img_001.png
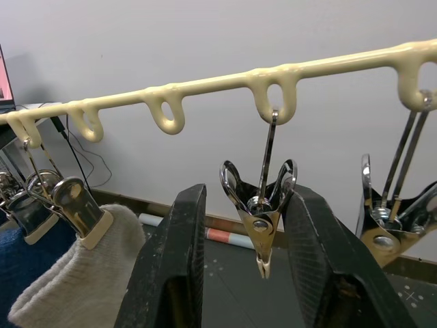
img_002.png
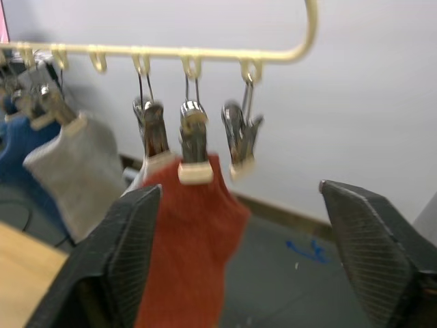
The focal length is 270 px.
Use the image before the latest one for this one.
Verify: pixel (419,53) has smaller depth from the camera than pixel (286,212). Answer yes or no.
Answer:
yes
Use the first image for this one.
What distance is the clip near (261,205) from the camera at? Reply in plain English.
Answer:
The depth at the clip near (261,205) is 9.9 centimetres.
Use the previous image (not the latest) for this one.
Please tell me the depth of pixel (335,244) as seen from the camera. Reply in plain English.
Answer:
Pixel (335,244) is at a depth of 6.6 centimetres.
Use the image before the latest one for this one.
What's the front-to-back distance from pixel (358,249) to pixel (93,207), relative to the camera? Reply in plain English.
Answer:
Depth-wise, pixel (93,207) exceeds pixel (358,249) by 7.2 centimetres.
